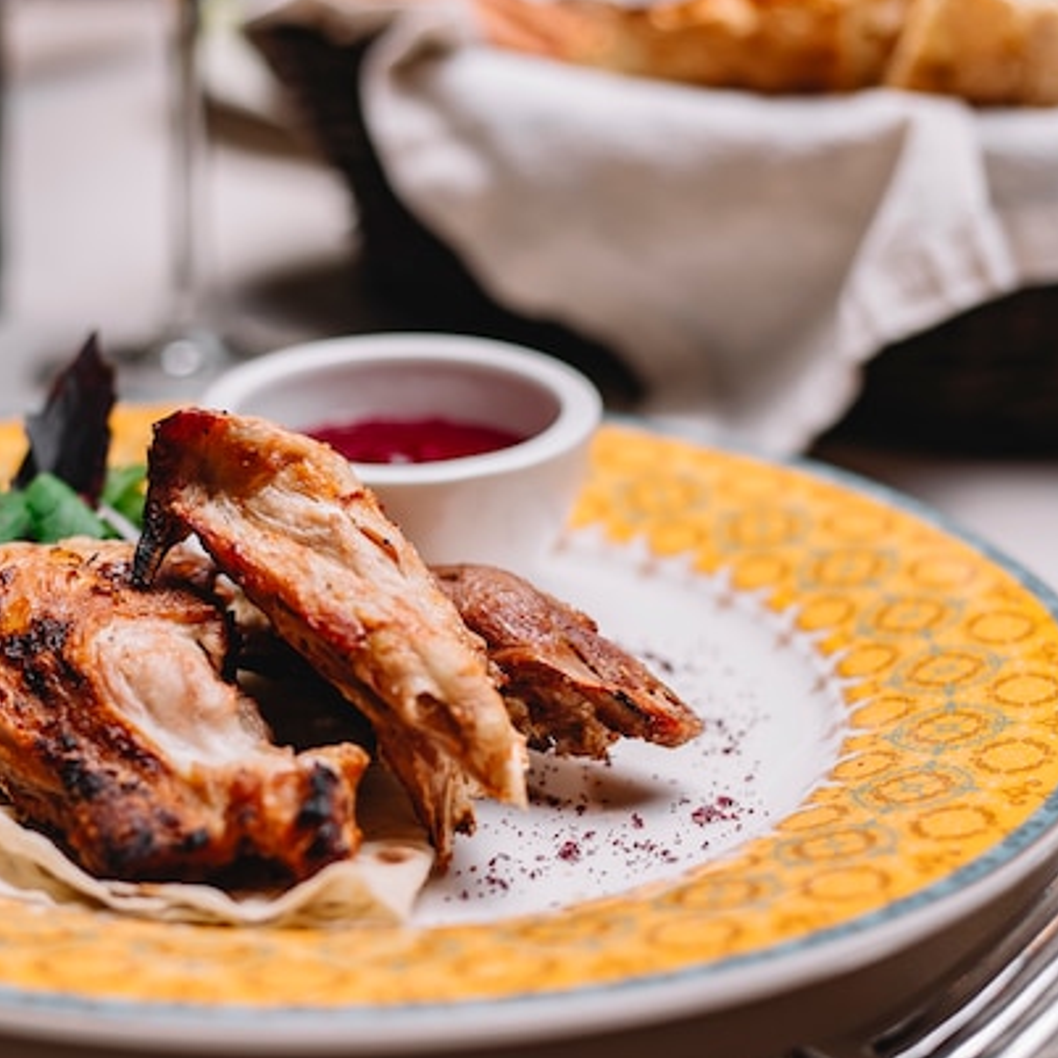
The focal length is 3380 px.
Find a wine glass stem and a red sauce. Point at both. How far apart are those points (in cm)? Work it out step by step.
Wine glass stem: at (190, 148), depth ~ 85.0 cm
Red sauce: at (411, 440), depth ~ 68.5 cm
Difference across the image ~ 9.6 cm
Depth difference = 85.0 - 68.5 = 16.5 cm
Total distance = sqrt(difference across the image**2 + depth difference**2) = sqrt(9.6**2 + 16.5**2) = 19.1 cm
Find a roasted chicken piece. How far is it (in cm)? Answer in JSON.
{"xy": [111, 719], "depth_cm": 56.3}
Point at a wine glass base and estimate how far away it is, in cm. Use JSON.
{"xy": [172, 364], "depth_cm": 83.4}
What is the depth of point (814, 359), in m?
0.784
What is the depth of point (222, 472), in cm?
59.3
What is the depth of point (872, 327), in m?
0.762
